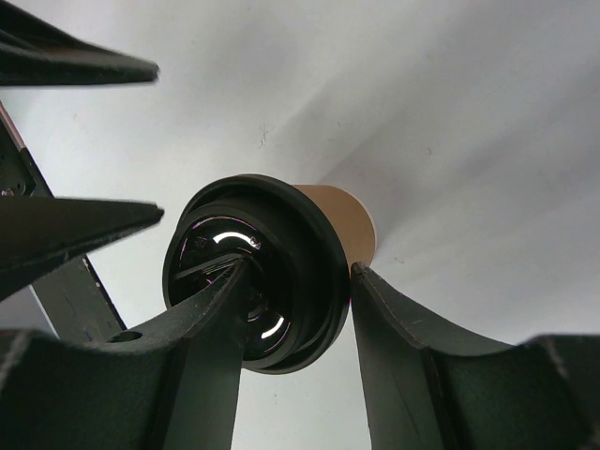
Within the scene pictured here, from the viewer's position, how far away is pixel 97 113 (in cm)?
33.3

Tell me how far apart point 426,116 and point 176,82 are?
19.1 centimetres

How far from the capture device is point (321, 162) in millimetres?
236

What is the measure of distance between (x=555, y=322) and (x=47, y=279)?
1.624 feet

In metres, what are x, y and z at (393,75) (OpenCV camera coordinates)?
(0.050, -0.086, 0.205)

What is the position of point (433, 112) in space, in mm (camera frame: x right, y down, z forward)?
(70, -63, 199)

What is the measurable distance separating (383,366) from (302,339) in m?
0.063

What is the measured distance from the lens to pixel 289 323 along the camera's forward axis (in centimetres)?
14.2

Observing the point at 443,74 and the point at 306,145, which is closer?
the point at 443,74

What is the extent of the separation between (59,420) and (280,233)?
10.3 cm

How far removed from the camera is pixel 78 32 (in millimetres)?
325

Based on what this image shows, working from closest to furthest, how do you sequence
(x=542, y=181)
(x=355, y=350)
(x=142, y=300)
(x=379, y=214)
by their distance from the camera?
(x=542, y=181)
(x=379, y=214)
(x=355, y=350)
(x=142, y=300)

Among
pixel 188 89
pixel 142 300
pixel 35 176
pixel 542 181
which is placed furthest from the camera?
pixel 35 176

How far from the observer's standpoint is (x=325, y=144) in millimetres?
232

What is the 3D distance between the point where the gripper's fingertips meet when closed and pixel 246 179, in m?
0.043

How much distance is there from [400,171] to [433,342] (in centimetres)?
15.7

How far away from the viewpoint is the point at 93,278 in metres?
0.384

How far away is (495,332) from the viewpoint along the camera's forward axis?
205 mm

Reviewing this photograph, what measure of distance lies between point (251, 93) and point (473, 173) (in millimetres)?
152

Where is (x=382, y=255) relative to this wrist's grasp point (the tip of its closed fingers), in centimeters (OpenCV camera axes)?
(5.0, 0.0, 7.9)

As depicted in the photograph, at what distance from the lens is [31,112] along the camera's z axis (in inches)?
15.11

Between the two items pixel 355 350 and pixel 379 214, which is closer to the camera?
pixel 379 214

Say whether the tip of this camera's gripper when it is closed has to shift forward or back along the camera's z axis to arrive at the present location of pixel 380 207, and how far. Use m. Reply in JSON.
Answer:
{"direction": "forward", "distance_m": 0.074}

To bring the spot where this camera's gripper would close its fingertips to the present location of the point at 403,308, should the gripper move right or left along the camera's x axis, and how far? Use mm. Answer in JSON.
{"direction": "right", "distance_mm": 27}

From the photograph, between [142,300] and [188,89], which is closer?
[188,89]

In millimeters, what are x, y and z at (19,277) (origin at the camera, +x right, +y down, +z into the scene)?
(-109, 19, 139)

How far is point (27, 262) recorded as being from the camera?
0.138 metres
